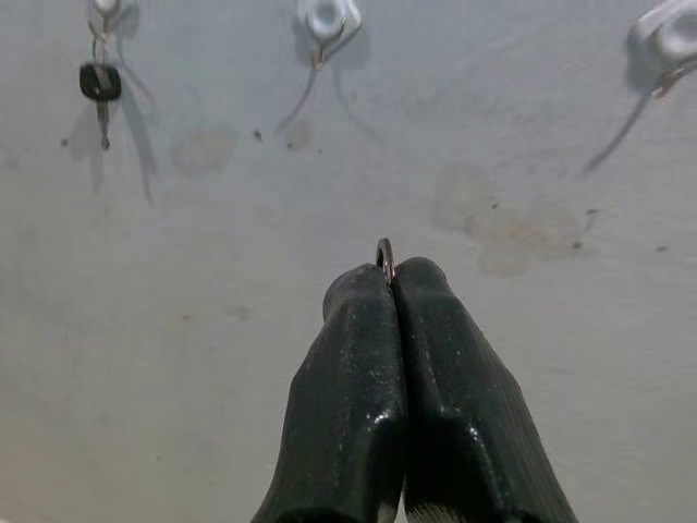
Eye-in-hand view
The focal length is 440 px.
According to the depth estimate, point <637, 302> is 34.5 cm from the camera.
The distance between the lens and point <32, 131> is 49.8 cm.
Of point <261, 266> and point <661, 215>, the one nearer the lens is point <661, 215>.
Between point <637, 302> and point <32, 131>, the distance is 63.9 cm.
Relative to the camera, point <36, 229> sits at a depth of 54.2 cm.
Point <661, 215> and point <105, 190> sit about 53.8 cm from each other.
